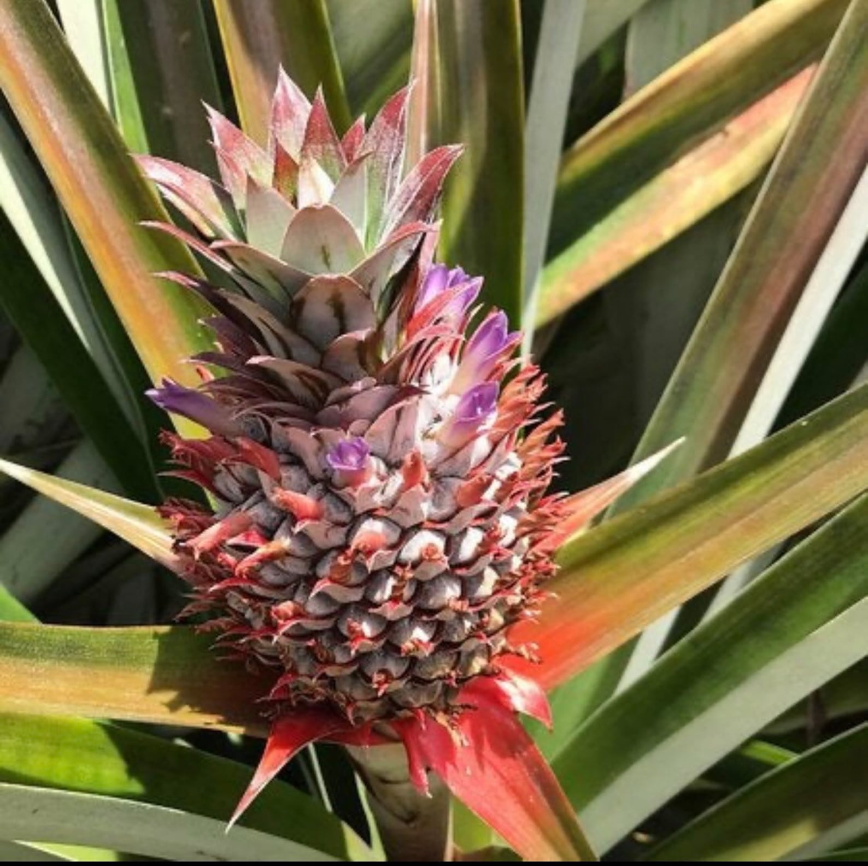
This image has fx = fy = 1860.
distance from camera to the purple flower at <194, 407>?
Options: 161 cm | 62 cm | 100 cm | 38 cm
38 cm
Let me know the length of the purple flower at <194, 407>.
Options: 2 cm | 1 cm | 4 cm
2 cm
